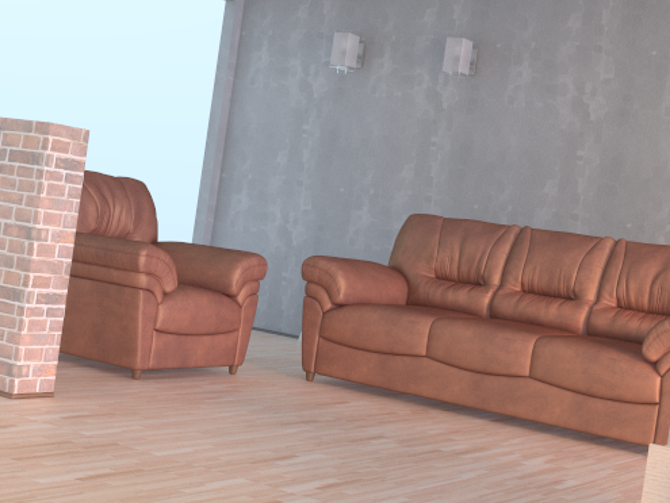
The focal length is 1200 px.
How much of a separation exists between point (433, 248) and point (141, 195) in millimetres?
1608

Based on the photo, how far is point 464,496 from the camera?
12.9 feet

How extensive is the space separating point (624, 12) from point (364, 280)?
8.00 feet

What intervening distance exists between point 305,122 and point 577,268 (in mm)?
2920

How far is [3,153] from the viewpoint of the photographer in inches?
188

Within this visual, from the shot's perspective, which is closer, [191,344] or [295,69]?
[191,344]

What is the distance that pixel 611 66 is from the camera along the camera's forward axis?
7236 mm

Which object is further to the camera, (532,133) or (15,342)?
(532,133)

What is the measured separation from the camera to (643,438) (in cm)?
520

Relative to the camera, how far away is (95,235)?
563 cm

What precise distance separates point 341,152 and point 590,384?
135 inches

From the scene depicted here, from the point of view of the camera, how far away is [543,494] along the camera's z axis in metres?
4.12

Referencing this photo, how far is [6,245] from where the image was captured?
4.73 m

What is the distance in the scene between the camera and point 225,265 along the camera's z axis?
19.9 feet

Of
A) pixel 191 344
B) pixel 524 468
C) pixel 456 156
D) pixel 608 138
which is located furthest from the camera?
pixel 456 156

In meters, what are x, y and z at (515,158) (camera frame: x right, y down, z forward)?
(1.14, -0.59, 7.56)

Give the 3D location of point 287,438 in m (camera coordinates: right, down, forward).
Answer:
(-0.18, 0.71, 4.56)

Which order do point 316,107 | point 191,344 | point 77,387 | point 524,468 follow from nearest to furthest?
point 524,468 → point 77,387 → point 191,344 → point 316,107

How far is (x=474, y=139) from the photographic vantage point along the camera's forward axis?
7734 mm

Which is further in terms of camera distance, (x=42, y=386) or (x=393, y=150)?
(x=393, y=150)

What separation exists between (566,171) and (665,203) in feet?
2.21

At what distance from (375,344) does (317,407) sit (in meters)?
0.69

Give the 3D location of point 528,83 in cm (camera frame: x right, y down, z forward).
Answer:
(123, -107, 754)
